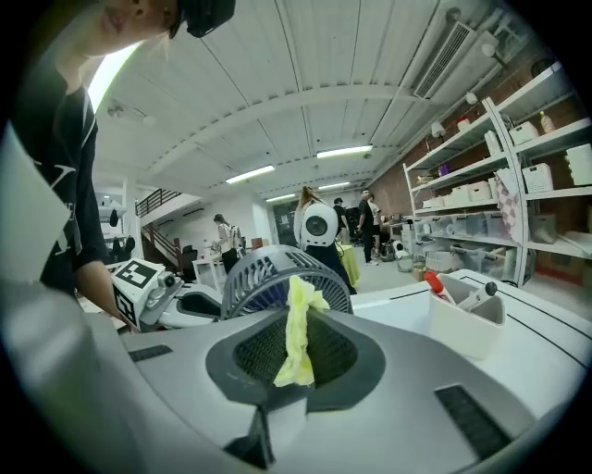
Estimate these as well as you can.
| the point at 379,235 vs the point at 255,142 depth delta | 81 centimetres. |
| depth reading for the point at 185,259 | 279 centimetres. |
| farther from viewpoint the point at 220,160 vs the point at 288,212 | The point at 288,212. |
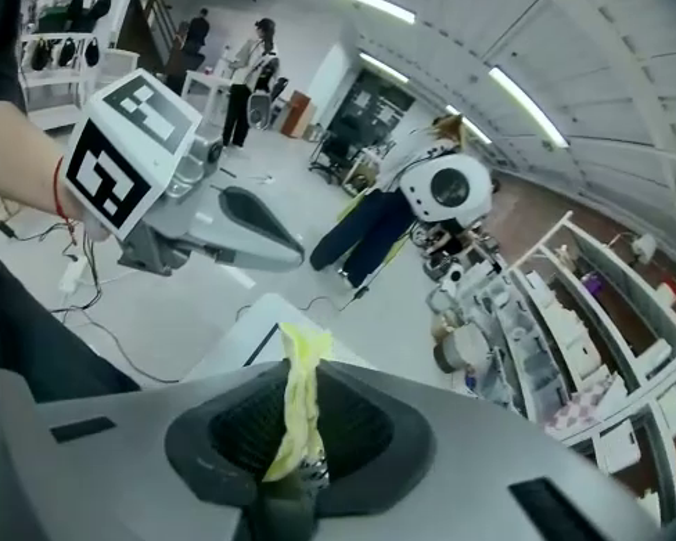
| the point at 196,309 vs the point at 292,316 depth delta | 66 centimetres. |
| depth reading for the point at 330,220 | 257 centimetres. |
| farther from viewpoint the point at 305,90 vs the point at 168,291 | The point at 305,90. |
